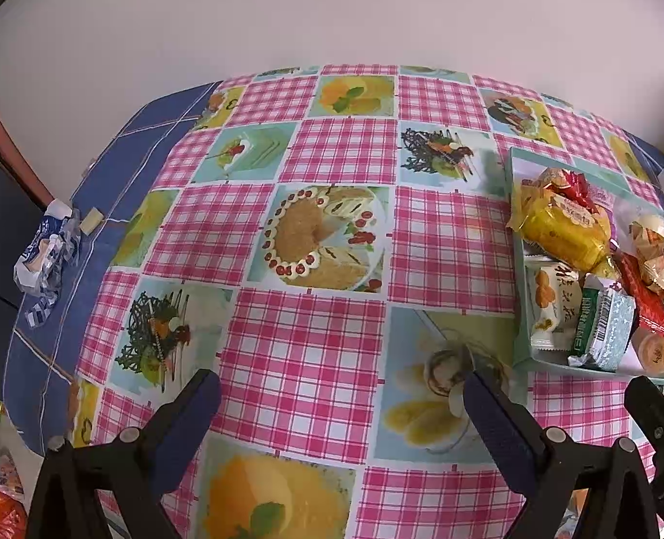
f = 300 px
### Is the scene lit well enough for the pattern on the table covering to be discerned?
Yes, the lighting is sufficient for the pattern to be seen clearly.

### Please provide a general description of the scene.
A table is covered with a pink and white checked cloth decorated with pictures of food, and packaged snacks are gathered at its right side. A dark blue fabric with pale lines is visible beyond the cloth, with a crumpled wrapper and a small pale block at the left. Black gripper fingers extend into the view from the bottom, and a plain pale wall stands behind the table.

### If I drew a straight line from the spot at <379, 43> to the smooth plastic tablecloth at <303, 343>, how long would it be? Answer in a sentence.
The actual distance between the spot at <379, 43> and the smooth plastic tablecloth at <303, 343> is close to 473 millimetres.

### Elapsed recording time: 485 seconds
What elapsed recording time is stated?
The stated elapsed recording time is 485 seconds.

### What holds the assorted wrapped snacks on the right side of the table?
The wrapped snacks are in a light green tray.

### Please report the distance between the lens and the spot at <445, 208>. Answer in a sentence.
Along the camera's viewing axis, the spot at <445, 208> is 263 millimetres out.

